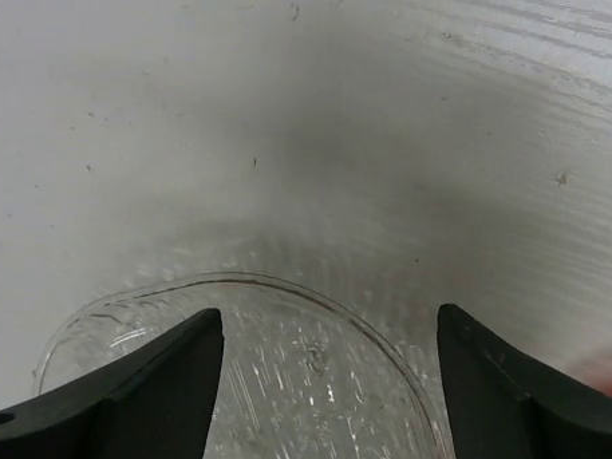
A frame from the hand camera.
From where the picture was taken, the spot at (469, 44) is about 14 centimeters away.
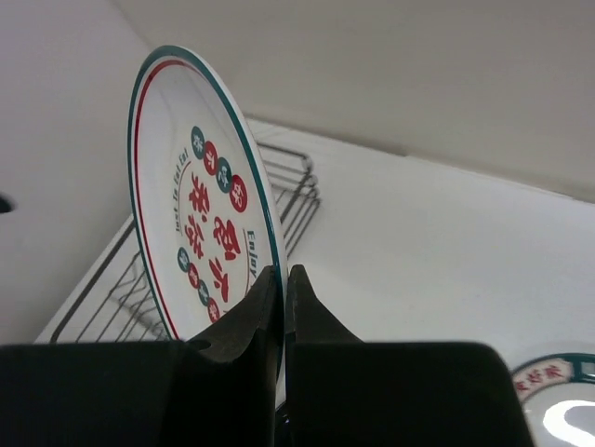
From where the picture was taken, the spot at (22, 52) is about 58 centimeters away.
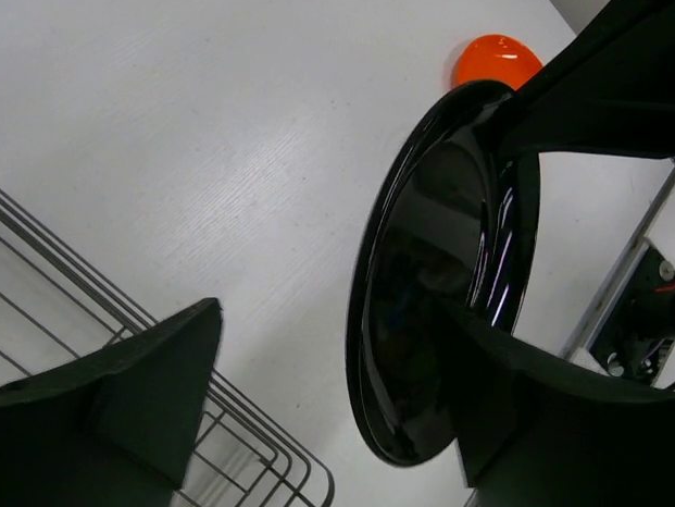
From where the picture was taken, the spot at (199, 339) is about 13 centimeters away.
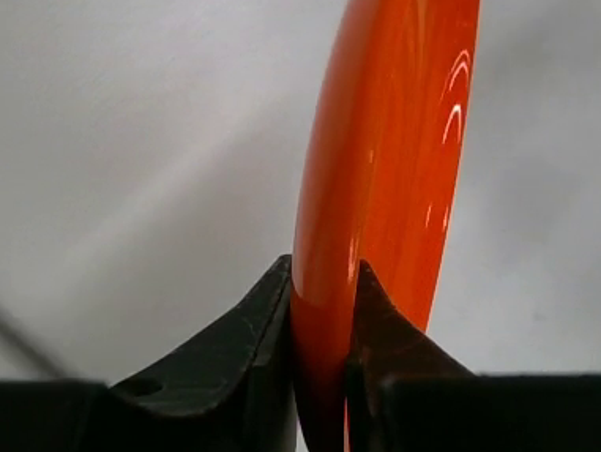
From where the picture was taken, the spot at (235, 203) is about 35 centimeters away.
